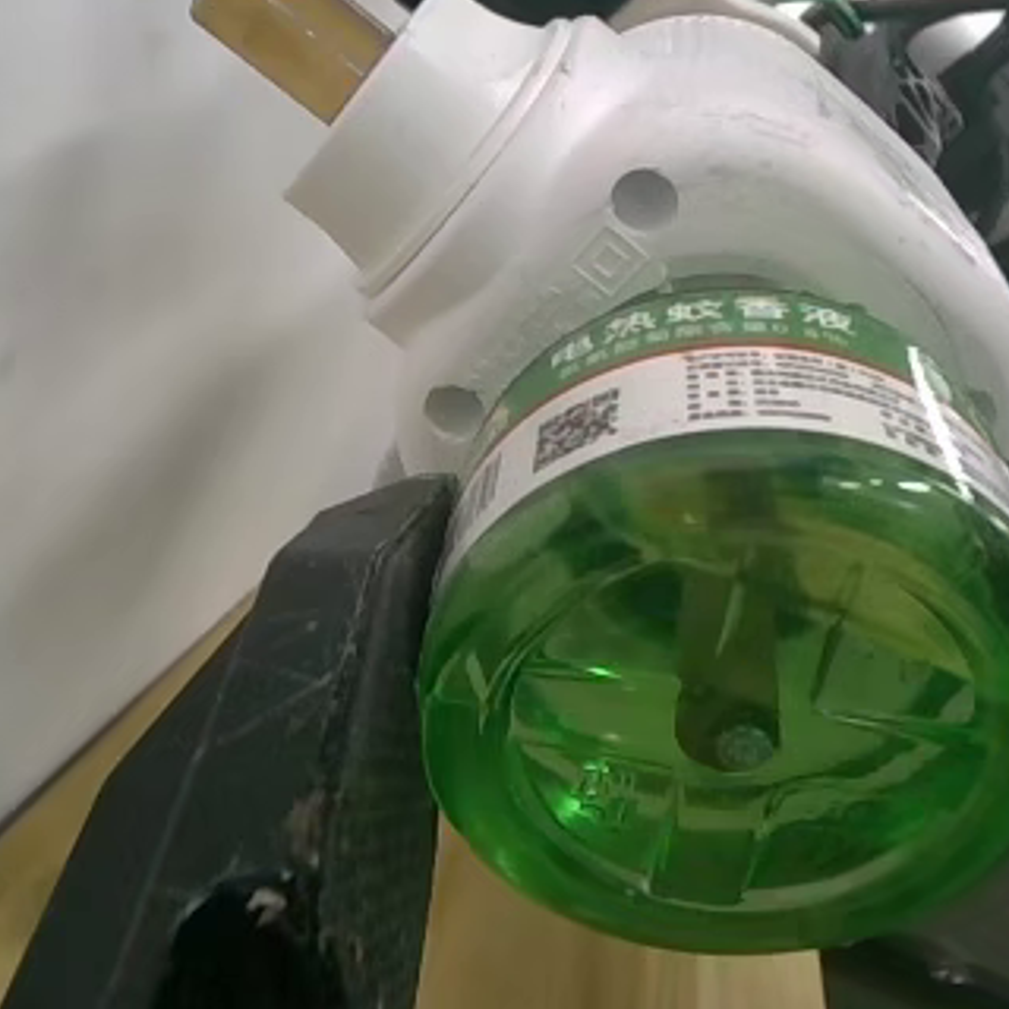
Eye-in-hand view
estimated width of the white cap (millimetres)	12
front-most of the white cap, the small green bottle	small green bottle
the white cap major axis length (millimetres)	25
